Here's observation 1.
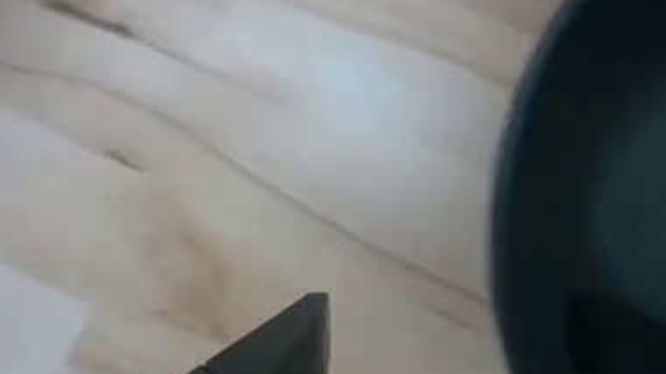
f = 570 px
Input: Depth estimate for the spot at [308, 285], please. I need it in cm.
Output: 17.6
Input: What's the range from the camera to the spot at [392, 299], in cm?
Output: 17.3
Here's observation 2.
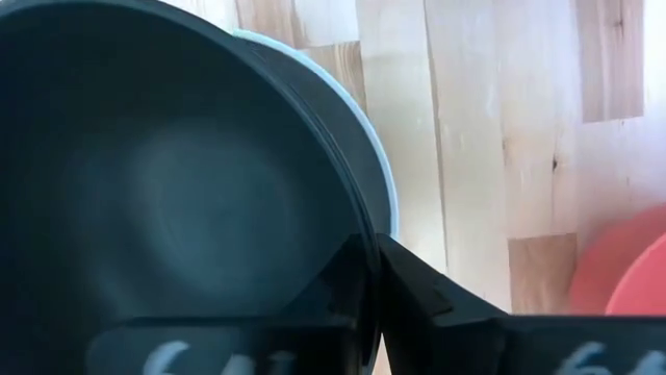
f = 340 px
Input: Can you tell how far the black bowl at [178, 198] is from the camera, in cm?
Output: 14.0
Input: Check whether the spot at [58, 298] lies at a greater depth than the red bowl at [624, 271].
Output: no
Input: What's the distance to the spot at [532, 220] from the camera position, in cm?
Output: 22.9
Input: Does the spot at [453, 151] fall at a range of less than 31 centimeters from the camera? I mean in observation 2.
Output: yes
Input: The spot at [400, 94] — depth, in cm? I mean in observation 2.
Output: 22.4
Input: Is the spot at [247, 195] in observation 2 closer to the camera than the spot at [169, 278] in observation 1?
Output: yes
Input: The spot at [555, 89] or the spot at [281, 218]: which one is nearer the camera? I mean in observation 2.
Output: spot at [281, 218]
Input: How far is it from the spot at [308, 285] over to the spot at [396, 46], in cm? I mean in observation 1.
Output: 7.7
